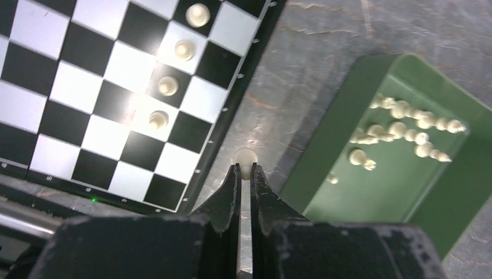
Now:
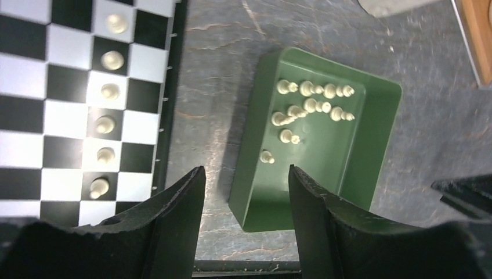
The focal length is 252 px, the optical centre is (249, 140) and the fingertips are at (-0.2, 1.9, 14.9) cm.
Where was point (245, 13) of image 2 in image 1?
[358, 0]
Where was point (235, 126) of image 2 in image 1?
[304, 129]
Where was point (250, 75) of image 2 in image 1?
[340, 75]
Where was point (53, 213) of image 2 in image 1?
[89, 165]
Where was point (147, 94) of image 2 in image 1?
[223, 65]
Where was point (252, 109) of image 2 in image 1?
[331, 116]
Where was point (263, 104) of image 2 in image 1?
[351, 115]
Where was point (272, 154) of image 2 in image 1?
[334, 173]
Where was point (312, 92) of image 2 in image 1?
[407, 115]
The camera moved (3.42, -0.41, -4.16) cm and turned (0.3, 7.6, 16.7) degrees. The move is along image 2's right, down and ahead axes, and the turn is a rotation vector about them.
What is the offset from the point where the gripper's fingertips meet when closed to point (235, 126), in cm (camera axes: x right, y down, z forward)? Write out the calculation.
Match in image 1: (304, 129)
Lens distortion: small
With the camera's turn undone = (304, 129) rotated by (-0.3, -7.6, -16.7) degrees = (265, 120)
Disparity in x = 265 − 235 = 30 px
Pixels from centre = 265 − 249 = 16 px
Depth = (focal length × move right − pixels from centre × move ahead) / disparity = (252 × 3.42 − 16 × (-4.16)) / 30 = (861.84 − (-66.56)) / 30 = 928.4 / 30 = 30.9 cm
Right of the camera = (x − centre x) × depth / focal length = (235 − 249) × 30.9 / 252 = -1.7 cm
Down from the camera = (y − centre y) × depth / focal length = (126 − 140) × 30.9 / 252 = -1.7 cm
From the fingertips = (right, down, depth) − fingertips = (-1.7, -1.7, 30.9) − (-0.2, 1.9, 14.9) = (-1.5, -3.6, 16.0) cm
Between the fingers? no
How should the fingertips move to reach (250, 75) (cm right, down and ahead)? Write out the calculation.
Match in image 1: (340, 75)
Lens distortion: small
With the camera's turn undone = (340, 75) rotated by (-0.3, -7.6, -16.7) degrees = (283, 61)
Disparity in x = 283 − 250 = 33 px
Pixels from centre = 283 − 249 = 34 px
Depth = (focal length × move right − pixels from centre × move ahead) / disparity = (252 × 3.42 − 34 × (-4.16)) / 33 = (861.84 − (-141.44)) / 33 = 1003.28 / 33 = 30.4 cm
Right of the camera = (x − centre x) × depth / focal length = (250 − 249) × 30.4 / 252 = 0.1 cm
Down from the camera = (y − centre y) × depth / focal length = (75 − 140) × 30.4 / 252 = -7.8 cm
From the fingertips = (right, down, depth) − fingertips = (0.1, -7.8, 30.4) − (-0.2, 1.9, 14.9) = (0.3, -9.7, 15.5) cm
Between the fingers? no
